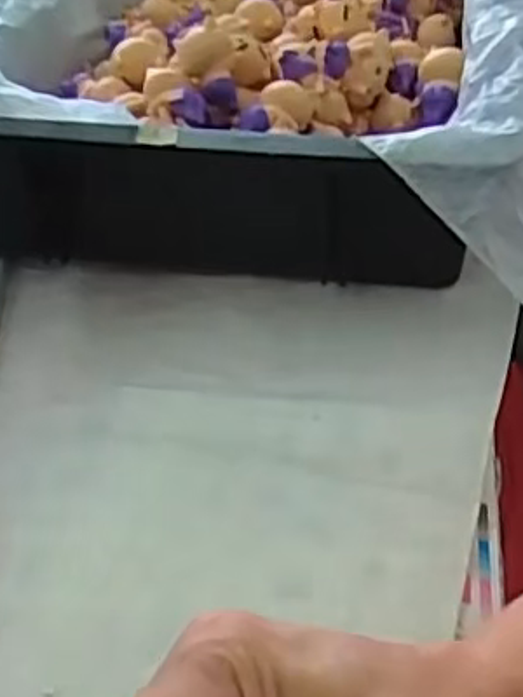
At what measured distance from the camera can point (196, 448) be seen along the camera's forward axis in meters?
0.447

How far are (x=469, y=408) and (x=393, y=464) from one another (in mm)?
45

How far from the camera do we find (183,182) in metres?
0.481

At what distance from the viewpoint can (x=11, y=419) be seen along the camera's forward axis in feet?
1.544

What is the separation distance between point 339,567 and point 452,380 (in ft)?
0.373

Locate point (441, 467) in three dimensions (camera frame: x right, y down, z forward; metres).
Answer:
(0.078, 0.052, 0.424)

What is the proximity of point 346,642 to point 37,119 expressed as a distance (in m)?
0.326

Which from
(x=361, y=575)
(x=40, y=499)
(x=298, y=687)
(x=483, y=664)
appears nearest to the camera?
(x=298, y=687)

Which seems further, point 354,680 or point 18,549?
point 18,549

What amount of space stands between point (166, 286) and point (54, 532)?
16.4cm

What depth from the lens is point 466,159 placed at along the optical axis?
0.433 metres

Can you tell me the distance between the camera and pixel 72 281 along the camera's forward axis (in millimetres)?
535

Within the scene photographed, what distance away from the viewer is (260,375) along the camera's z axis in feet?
1.554

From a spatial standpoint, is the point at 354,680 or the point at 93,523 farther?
the point at 93,523

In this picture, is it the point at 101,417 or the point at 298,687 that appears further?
the point at 101,417

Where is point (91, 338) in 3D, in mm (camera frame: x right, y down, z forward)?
(-88, -5, 510)

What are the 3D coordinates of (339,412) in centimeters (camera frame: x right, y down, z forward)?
(3.5, 2.9, 44.8)

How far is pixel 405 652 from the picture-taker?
23.6 cm

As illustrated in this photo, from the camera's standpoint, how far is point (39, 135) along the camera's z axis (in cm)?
48.0

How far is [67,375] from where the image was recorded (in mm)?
489

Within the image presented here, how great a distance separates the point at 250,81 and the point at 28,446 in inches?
8.78

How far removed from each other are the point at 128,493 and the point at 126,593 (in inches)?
2.04

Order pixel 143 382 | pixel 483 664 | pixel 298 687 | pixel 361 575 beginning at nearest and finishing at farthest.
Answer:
1. pixel 298 687
2. pixel 483 664
3. pixel 361 575
4. pixel 143 382
